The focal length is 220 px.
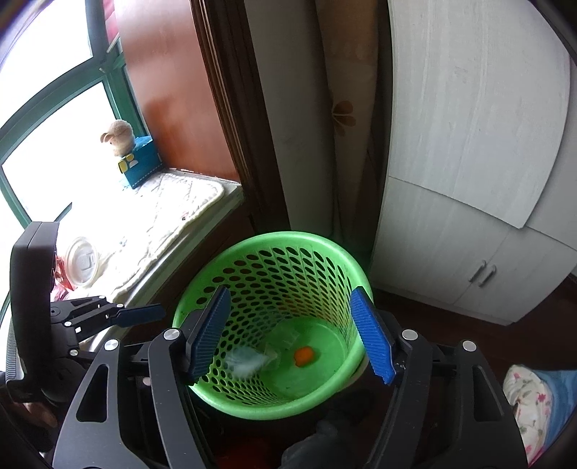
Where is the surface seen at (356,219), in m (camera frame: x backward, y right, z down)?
(-0.757, 0.230, -0.046)

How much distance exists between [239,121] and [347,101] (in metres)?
0.30

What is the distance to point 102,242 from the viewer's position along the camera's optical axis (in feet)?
1.12

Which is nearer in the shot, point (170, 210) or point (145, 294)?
point (145, 294)

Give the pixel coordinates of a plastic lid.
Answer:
[82,262]

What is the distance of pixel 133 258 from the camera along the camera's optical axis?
28.8 centimetres

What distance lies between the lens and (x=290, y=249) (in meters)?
0.35

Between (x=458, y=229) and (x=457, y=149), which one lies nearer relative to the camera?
(x=457, y=149)

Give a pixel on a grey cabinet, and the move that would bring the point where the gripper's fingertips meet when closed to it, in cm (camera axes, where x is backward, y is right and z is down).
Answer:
(451, 253), offset (-35.3, 43.1, 1.7)

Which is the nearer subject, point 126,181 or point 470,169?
point 470,169

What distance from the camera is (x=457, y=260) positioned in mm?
485

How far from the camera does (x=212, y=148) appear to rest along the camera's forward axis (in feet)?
1.16

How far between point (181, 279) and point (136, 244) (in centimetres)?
10.3

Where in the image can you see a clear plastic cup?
(247, 363)

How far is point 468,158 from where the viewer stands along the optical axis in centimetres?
30.4

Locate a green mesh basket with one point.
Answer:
(274, 238)

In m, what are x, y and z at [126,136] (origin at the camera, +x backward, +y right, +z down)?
(-0.396, -0.401, -0.236)

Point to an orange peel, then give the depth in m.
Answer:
[305,355], 0.407 m

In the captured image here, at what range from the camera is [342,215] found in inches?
30.59

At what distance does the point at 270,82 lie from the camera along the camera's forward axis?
1.065 ft

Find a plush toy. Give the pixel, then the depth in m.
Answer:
[118, 137], 0.378 m

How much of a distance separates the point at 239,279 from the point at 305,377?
9.48 inches

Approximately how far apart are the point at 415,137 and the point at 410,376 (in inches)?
16.93
